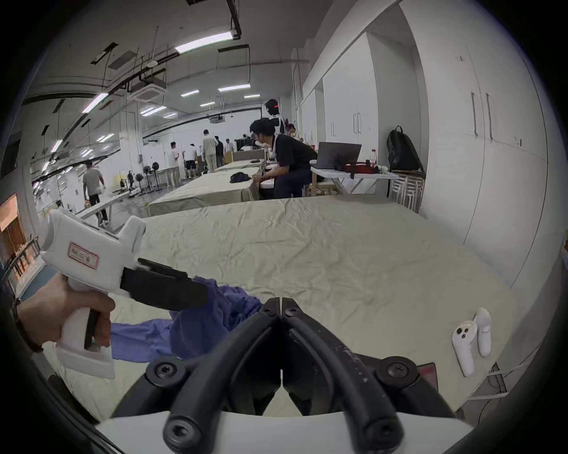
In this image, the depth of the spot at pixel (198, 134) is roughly 19 ft.
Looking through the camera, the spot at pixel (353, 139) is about 6 ft away.
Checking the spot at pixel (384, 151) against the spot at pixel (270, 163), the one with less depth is the spot at pixel (384, 151).
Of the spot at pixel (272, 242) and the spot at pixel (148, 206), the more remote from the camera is the spot at pixel (148, 206).
